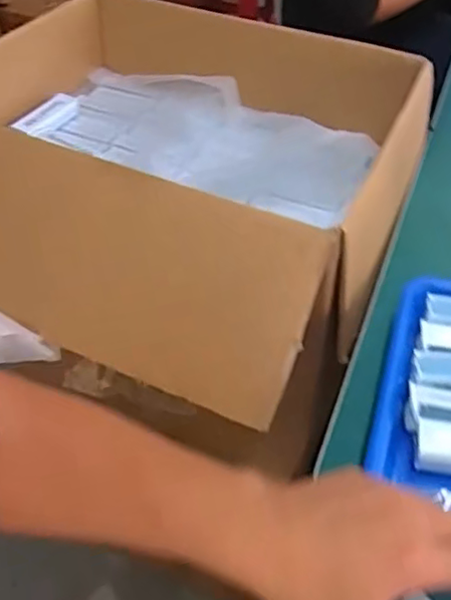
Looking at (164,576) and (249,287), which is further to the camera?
(164,576)

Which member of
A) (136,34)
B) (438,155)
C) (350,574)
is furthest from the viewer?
(136,34)

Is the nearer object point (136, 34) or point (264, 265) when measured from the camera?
point (264, 265)

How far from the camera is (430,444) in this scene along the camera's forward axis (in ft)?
1.55

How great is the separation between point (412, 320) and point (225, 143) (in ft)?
1.19

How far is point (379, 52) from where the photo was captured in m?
0.74

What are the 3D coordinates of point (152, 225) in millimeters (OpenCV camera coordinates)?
(-65, -69, 567)

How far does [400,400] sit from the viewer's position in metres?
0.51

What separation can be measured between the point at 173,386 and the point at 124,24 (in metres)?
0.55

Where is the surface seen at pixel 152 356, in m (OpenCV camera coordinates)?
(-0.064, 0.047, 0.576)

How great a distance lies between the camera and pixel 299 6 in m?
1.31

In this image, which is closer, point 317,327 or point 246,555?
point 246,555

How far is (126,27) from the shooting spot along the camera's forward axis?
856 mm

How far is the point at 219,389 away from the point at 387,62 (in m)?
0.46

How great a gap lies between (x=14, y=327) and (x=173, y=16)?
0.51 meters

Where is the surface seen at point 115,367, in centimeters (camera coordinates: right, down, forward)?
(-9.7, 5.7, 57.8)

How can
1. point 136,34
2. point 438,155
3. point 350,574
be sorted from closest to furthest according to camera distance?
point 350,574 → point 438,155 → point 136,34

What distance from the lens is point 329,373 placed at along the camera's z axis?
0.59m

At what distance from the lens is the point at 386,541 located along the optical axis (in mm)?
333

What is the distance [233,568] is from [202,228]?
11.18 inches

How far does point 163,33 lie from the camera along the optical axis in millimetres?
860

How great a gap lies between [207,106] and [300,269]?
0.41 meters

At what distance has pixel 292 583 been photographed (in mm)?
339
